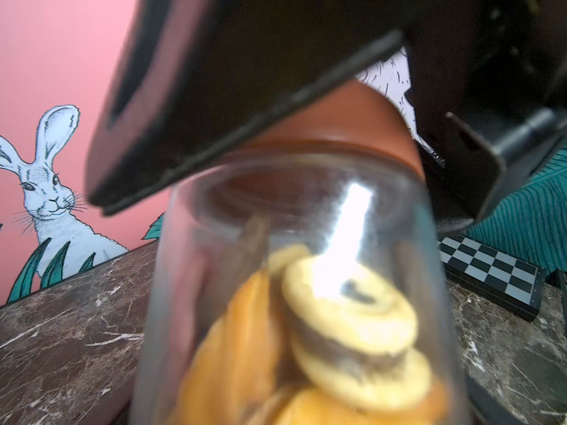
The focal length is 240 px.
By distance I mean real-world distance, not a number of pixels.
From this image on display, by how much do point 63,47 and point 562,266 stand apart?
103.0 cm

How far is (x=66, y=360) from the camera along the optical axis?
0.35 metres

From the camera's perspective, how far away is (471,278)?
1.434 feet

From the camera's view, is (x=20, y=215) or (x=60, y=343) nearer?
(x=60, y=343)

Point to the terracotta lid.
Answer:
(369, 121)

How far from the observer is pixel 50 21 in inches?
15.62

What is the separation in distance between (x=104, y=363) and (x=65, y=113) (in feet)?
1.30

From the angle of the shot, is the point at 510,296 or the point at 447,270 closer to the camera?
the point at 510,296

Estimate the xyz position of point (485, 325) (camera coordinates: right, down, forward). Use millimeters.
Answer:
(339, 177, 383)

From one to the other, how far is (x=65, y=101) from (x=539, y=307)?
2.883 feet

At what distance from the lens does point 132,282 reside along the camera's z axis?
47.6 centimetres

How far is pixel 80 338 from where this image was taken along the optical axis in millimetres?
383

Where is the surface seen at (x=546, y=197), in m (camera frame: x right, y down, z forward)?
(0.543, -0.028, 0.458)

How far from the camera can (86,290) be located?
459 mm

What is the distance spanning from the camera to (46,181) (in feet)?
1.48

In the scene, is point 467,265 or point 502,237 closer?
point 467,265

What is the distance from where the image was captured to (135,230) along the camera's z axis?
584mm

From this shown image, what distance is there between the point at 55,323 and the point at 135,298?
109 millimetres
